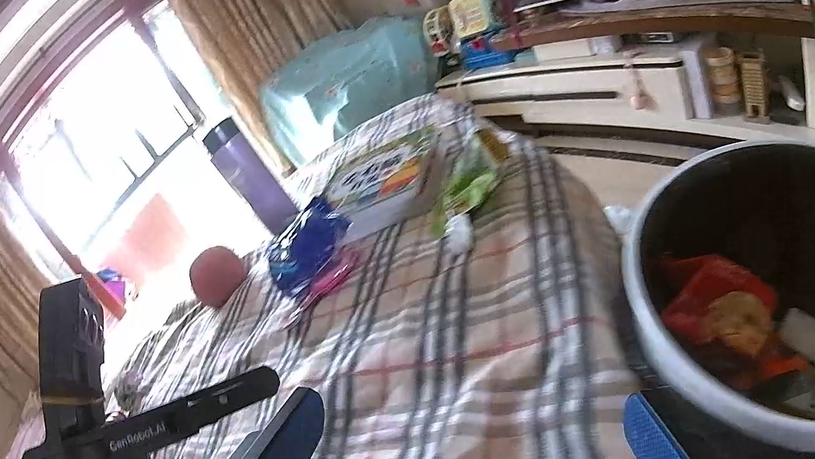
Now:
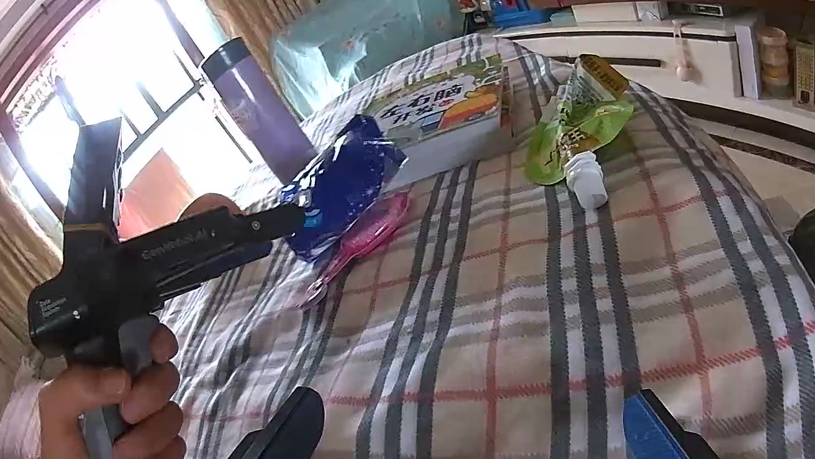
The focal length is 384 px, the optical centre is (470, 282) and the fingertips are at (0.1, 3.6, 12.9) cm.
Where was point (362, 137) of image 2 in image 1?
[318, 213]
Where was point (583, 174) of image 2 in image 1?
[455, 231]
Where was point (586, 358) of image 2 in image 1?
[435, 348]
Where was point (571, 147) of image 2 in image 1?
[453, 211]
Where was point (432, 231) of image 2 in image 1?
[369, 273]
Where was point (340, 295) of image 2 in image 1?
[310, 319]
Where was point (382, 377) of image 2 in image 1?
[329, 366]
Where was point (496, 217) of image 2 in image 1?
[406, 262]
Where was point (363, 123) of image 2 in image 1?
[318, 203]
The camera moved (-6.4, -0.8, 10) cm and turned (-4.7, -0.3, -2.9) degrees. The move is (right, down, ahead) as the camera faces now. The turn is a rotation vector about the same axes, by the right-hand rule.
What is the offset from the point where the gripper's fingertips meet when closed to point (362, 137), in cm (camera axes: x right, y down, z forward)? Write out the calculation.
Match in image 1: (318, 213)
Lens distortion: too large to triangulate
Depth by eye ~ 20.9 cm
Right of the camera ~ -6.4 cm
Down from the camera ~ -8.6 cm
Offset = (right, down, depth) - fingertips = (-6.4, -8.6, 20.9) - (0.1, 3.6, 12.9) = (-6.5, -12.2, 8.0) cm
Would the fingertips close on that exact spot? no
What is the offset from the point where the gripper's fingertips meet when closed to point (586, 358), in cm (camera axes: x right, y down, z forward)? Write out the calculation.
Match in image 1: (435, 348)
Lens distortion: small
Corrected for the turn = (435, 348) rotated by (4.7, 0.3, 2.9) degrees = (435, 314)
Shift in x = 435 - 586 = -151 px
Pixels from centre = 435 - 470 = -35 px
Depth = (focal length * move right - pixels from centre * move ahead) / shift = (384 * (-6.4) - (-35) * 10) / (-151) = (-2457.6 - (-350)) / (-151) = -2107.6 / (-151) = 14.0 cm
Right of the camera ~ 4.4 cm
Down from the camera ~ 2.9 cm
Offset = (right, down, depth) - fingertips = (4.4, 2.9, 14.0) - (0.1, 3.6, 12.9) = (4.3, -0.7, 1.1) cm
Would the fingertips close on that exact spot? maybe
